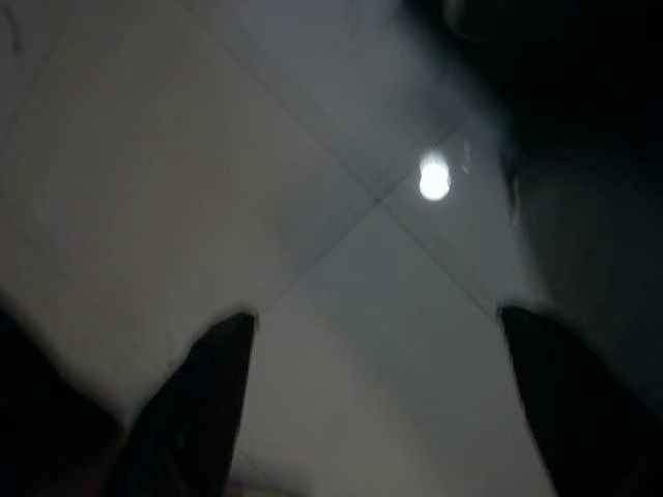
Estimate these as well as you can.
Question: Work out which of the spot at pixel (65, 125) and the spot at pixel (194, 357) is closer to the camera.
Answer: The spot at pixel (194, 357).

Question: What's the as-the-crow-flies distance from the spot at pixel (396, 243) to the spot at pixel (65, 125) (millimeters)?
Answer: 664 mm.

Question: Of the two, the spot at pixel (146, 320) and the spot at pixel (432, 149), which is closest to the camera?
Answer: The spot at pixel (432, 149).

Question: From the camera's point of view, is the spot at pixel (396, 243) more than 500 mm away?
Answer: Yes.

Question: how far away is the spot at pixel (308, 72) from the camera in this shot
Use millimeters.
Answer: 614 mm.

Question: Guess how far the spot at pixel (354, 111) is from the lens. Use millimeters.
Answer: 620 mm.

